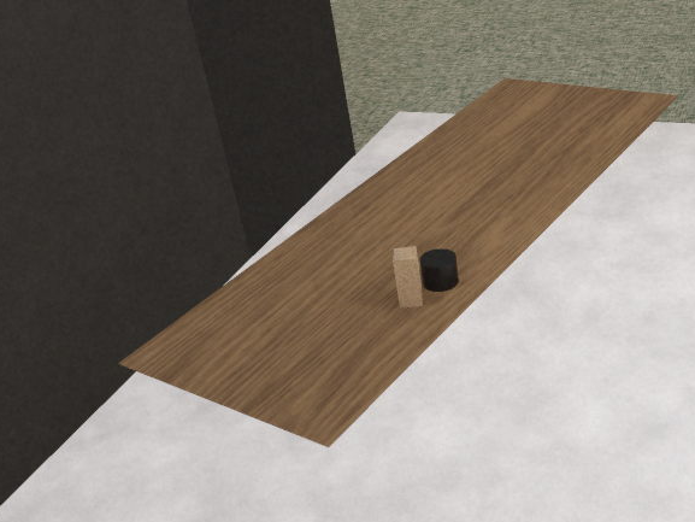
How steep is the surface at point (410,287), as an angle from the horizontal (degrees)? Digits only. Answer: 90
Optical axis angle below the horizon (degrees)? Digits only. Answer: 30
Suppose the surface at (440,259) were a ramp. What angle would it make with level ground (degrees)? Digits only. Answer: 1
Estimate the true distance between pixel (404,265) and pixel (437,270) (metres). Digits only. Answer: 0.040
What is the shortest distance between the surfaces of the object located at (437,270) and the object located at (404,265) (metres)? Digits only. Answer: 0.008
